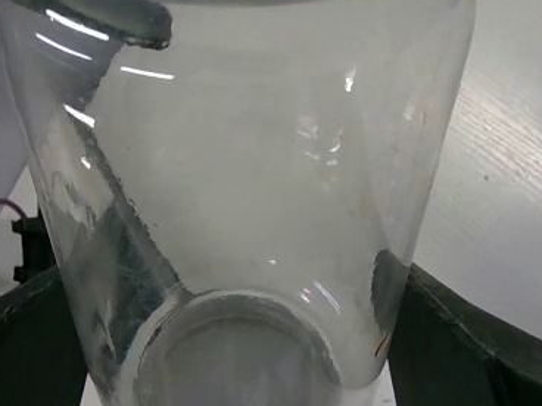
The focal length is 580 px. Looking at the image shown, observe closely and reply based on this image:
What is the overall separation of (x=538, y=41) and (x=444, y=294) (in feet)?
1.15

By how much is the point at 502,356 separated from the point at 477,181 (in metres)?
0.35

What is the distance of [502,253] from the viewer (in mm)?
392

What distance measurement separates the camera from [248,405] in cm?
8.8

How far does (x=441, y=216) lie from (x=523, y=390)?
371 millimetres

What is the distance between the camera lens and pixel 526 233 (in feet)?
1.26

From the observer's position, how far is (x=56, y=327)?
0.12 metres

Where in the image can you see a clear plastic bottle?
(237, 180)

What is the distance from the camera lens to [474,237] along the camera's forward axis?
1.332ft

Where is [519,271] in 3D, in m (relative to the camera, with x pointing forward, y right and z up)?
(0.383, 0.164, -0.045)

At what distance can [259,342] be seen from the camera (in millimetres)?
86

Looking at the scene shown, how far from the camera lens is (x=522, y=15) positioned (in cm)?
41.0

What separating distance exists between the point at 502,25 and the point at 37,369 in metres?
0.41

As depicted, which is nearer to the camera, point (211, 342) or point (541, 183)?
point (211, 342)

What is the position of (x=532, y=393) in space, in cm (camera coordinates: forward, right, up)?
(6.4, 2.9, -2.1)

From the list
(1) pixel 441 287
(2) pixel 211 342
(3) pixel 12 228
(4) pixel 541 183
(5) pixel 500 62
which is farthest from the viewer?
(3) pixel 12 228

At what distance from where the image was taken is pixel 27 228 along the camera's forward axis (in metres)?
0.54
